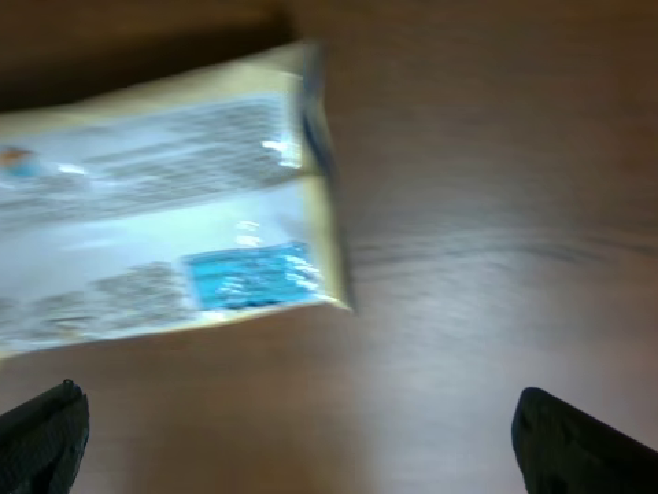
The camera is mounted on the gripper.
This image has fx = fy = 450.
how far apart the spot at pixel (47, 210) and the spot at pixel (329, 386)
In inches, please.
Answer: 7.6
how far apart the spot at pixel (400, 61) and the spot at pixel (617, 273)
In inches, please.
Answer: 7.5
how far apart the spot at pixel (454, 66) and the spot at pixel (89, 55)
In inches, please.
Answer: 6.6
How far away from the viewer does the spot at pixel (169, 174) sit? In inches, please.
Answer: 8.0
